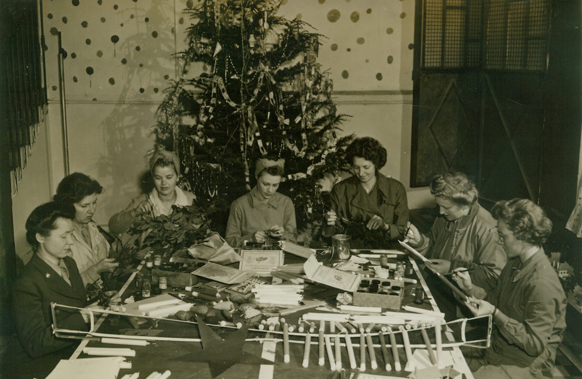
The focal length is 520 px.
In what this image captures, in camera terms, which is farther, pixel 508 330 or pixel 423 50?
pixel 423 50

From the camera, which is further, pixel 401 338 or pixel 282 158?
pixel 282 158

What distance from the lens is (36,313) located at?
8.84 ft

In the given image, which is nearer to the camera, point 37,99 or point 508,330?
point 508,330

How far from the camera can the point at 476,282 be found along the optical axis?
127 inches

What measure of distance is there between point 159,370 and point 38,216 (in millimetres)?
1172

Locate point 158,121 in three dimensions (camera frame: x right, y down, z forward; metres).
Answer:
(-1.49, -0.76, 5.77)

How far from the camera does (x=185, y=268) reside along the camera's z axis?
3.27m

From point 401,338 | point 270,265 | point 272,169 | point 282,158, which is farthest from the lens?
point 282,158

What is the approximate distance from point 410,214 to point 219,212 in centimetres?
201

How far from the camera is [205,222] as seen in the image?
3629 mm

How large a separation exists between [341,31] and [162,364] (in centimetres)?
396

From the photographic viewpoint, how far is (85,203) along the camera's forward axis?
141 inches

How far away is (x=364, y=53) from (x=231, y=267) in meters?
3.04

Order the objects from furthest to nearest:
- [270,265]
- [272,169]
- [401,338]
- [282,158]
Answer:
[282,158]
[272,169]
[270,265]
[401,338]

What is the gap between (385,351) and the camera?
7.95ft

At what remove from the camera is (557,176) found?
3506mm

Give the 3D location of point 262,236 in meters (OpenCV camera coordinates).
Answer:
(-0.21, 0.35, 3.82)

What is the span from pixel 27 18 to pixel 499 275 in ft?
14.3

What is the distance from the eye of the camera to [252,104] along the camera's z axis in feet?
16.8

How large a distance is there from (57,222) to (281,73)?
2881 mm

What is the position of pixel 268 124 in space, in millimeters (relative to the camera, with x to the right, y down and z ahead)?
(-220, -644, 5129)

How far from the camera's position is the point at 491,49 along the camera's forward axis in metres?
4.45
